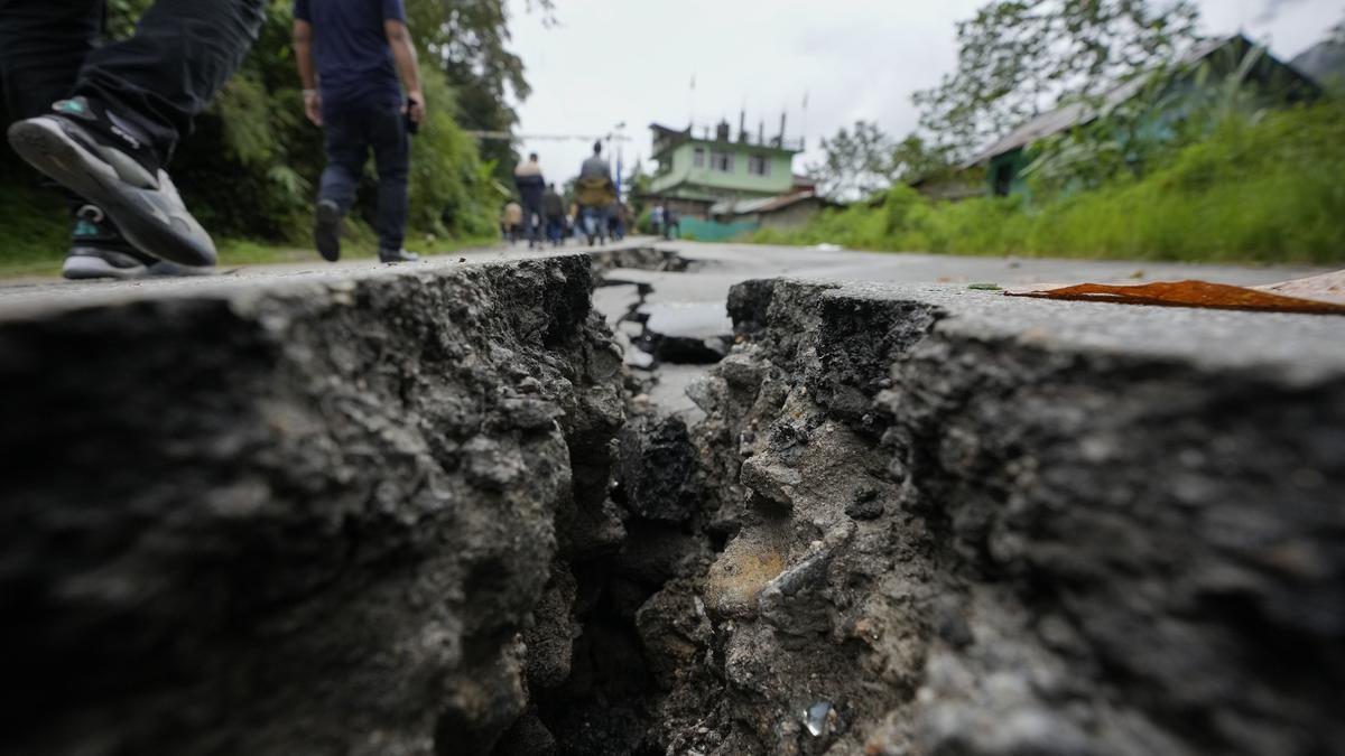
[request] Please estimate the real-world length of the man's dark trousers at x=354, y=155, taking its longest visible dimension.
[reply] 904 millimeters.
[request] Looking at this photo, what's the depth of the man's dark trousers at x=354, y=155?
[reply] 3776 millimeters.
